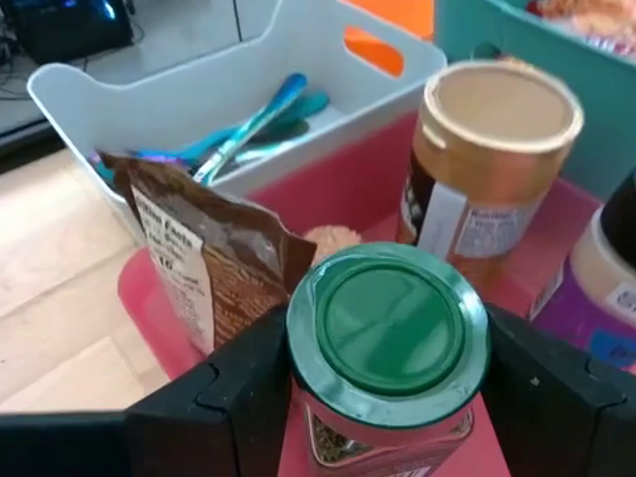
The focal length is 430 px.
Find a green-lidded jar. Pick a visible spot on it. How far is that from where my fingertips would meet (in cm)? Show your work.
Where the fingertips would meet: at (378, 317), depth: about 11.0 cm
Green-lidded jar: at (390, 345), depth: about 8.5 cm
Ahead = object depth - fingertip depth = 8.5 - 11.0 = -2.5 cm
Right of the fingertips: about 0.0 cm
Down from the fingertips: about 0.1 cm
Distance = sqrt(ahead^2 + right^2 + down^2) = sqrt((-2.5)^2 + 0.0^2 + 0.1^2) = 2.5 cm
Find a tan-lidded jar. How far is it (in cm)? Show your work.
Pixel: (498, 127)
Edge pixels: (416, 129), (542, 196)
Size in the image = sqrt((542 - 416)^2 + (196 - 129)^2) = 143 px
Actual size: about 5.6 cm
Depth = focal length * actual size / size in the image = 430 * 5.6 / 143 = 16.8 cm
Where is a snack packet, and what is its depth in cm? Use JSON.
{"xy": [231, 260], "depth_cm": 12.7}
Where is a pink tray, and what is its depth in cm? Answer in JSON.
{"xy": [345, 190], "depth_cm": 23.2}
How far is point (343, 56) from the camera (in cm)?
30.8
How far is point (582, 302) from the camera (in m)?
0.158
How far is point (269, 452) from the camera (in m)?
0.078
